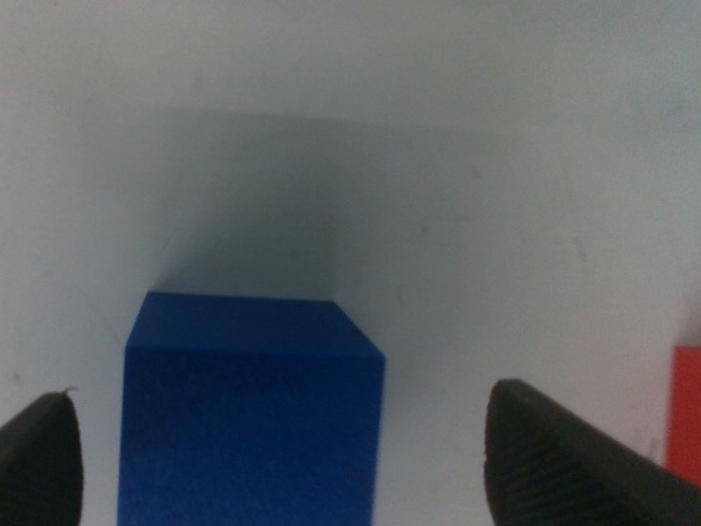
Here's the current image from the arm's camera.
Operator: Suppose the blue cube at column 253, row 372 and the red cube at column 700, row 403 switched positions. On which side of the blue cube at column 253, row 372 would the red cube at column 700, row 403 then be, left or right?
Robot: Left
Operator: To close the gap between the red cube at column 700, row 403 and the blue cube at column 253, row 372 by moving only the red cube at column 700, row 403, which way should the arm slide it in the image, right or left?
Robot: Left
